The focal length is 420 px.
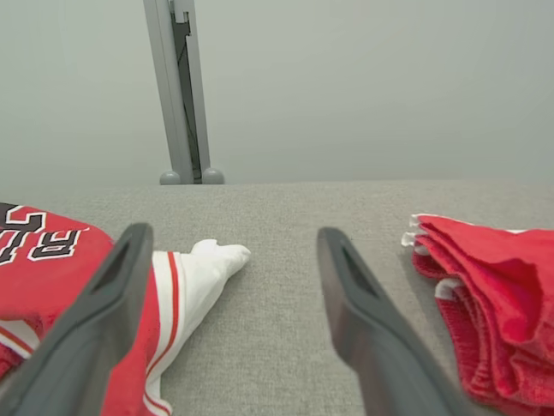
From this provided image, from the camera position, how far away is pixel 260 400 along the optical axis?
211mm

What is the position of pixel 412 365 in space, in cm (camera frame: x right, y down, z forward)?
(2.2, 2.6, 7.1)

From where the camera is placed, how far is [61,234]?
27.2 cm

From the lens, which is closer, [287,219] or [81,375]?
[81,375]

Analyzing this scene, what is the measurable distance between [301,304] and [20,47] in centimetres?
64.0

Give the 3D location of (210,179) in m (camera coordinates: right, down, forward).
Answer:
(-0.123, -0.053, 0.756)

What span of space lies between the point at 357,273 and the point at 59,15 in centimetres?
69.5

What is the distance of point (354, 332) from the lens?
8.1 cm

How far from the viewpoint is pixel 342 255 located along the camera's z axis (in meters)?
0.095

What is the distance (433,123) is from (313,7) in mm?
269

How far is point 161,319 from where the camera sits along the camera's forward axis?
0.202 m

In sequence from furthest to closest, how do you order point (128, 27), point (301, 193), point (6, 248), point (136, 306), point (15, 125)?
1. point (15, 125)
2. point (128, 27)
3. point (301, 193)
4. point (6, 248)
5. point (136, 306)

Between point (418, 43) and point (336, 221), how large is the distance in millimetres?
415

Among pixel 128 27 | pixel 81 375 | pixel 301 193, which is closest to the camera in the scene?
pixel 81 375

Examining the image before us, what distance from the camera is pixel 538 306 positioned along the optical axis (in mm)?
188

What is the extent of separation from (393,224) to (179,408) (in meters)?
0.228

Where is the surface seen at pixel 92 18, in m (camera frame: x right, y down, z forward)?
(-0.281, -0.289, 0.611)

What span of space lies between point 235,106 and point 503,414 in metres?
0.582

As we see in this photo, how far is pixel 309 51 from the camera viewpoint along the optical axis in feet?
2.125

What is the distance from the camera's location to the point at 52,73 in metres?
0.647

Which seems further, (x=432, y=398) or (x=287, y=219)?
(x=287, y=219)

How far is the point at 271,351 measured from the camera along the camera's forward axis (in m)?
0.237

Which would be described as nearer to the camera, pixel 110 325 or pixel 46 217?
pixel 110 325
